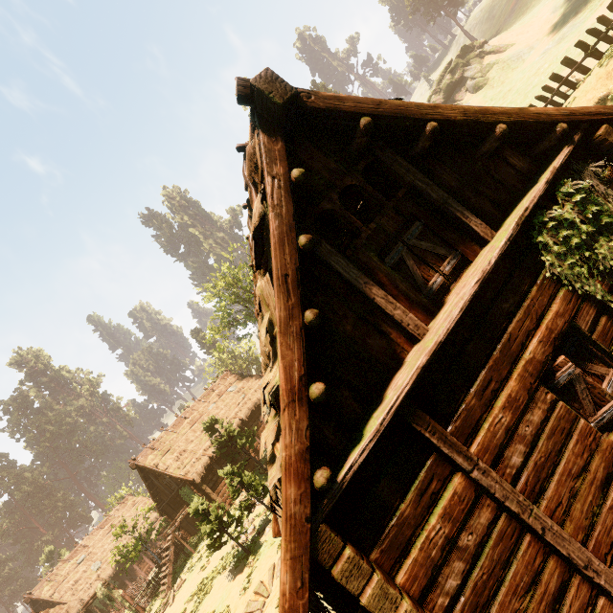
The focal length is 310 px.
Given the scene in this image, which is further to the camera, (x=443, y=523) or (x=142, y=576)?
(x=142, y=576)

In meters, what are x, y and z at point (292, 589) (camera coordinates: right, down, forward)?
(-0.14, 2.83, 3.06)

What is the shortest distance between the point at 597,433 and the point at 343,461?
3531 mm

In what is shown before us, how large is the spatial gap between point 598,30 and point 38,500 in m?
92.3

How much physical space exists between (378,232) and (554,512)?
14.2ft

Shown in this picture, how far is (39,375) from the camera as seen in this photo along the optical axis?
77.6 meters

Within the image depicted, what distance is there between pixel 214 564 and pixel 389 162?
22.0m

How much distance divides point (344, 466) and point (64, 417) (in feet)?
282

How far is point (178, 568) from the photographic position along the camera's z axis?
20609 mm

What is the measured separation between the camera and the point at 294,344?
144 inches

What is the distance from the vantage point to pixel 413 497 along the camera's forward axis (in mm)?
3633

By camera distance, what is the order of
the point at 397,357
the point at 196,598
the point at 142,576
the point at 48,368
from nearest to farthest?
the point at 397,357 → the point at 196,598 → the point at 142,576 → the point at 48,368

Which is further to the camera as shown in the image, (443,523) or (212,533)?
(212,533)

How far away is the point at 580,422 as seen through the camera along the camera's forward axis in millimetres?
4168

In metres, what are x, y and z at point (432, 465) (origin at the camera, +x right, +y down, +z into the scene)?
(1.54, 1.95, 3.75)

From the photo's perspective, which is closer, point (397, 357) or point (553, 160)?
point (397, 357)

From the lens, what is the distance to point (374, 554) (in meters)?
3.44

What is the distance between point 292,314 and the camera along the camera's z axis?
373cm

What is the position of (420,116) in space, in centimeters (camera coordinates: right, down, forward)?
(177, -294, 475)

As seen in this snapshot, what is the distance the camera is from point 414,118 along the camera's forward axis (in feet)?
15.5

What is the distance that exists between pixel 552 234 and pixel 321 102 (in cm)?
407

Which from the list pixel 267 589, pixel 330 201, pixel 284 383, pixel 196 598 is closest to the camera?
pixel 284 383

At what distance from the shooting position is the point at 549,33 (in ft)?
110
